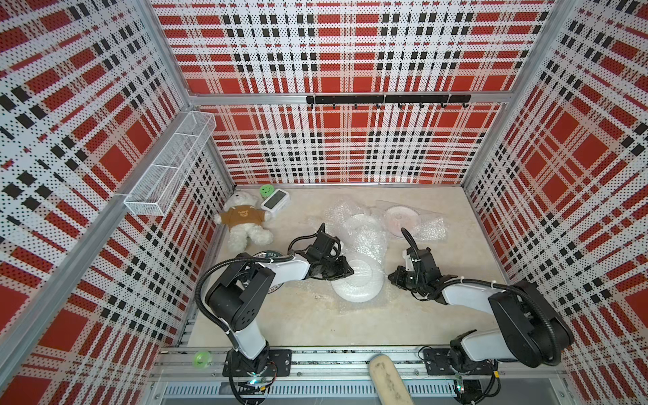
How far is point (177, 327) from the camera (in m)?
0.858
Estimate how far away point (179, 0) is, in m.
0.713
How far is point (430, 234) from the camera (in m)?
0.999
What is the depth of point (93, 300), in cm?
57.1
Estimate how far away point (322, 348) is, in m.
0.784
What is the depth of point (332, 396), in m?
0.699
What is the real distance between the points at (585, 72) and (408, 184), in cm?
72.9
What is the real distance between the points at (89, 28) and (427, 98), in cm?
96.2
